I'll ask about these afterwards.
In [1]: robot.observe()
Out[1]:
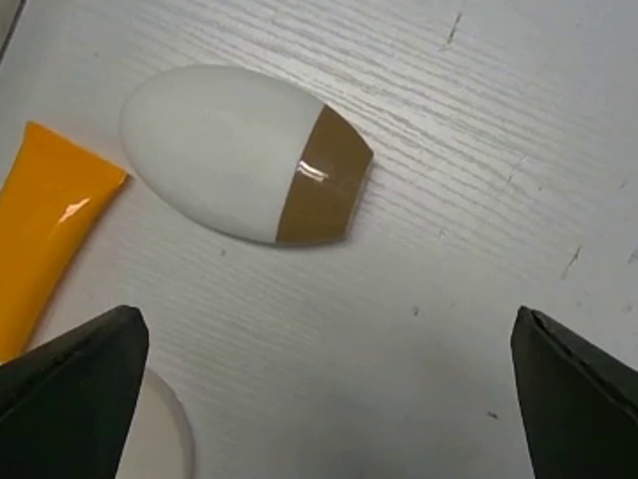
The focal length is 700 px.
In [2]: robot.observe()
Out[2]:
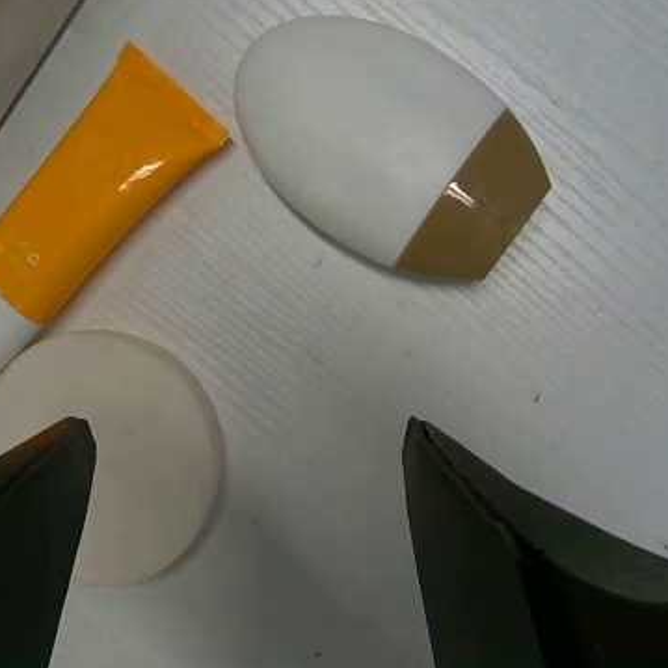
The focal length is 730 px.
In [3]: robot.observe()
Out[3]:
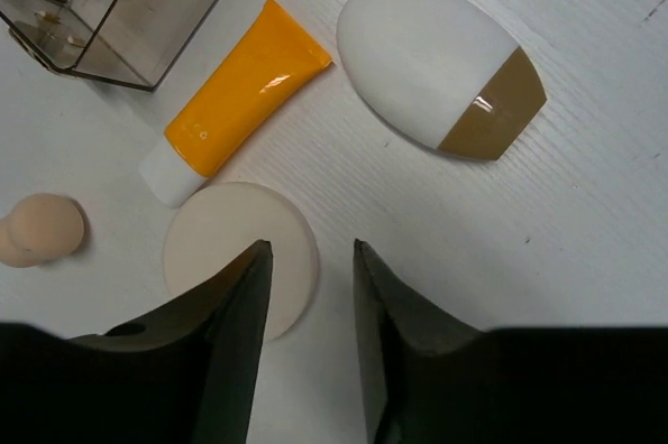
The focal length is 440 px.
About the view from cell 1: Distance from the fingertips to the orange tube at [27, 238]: 175 mm.
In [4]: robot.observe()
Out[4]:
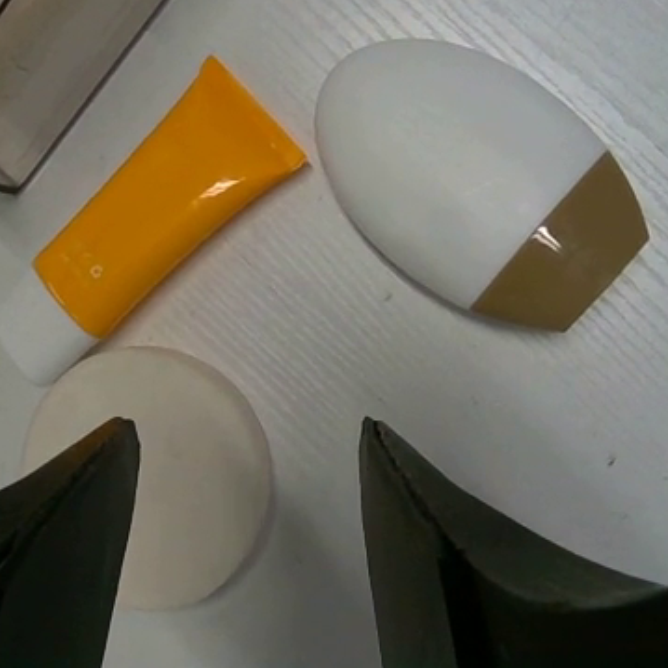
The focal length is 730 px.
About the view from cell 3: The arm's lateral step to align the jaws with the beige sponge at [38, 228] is 154 mm left.
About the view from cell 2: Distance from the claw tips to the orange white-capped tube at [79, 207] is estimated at 121 mm.
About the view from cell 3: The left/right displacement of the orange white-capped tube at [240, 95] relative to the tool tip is 39 mm left.
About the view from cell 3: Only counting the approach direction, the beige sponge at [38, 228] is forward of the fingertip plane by 57 mm.
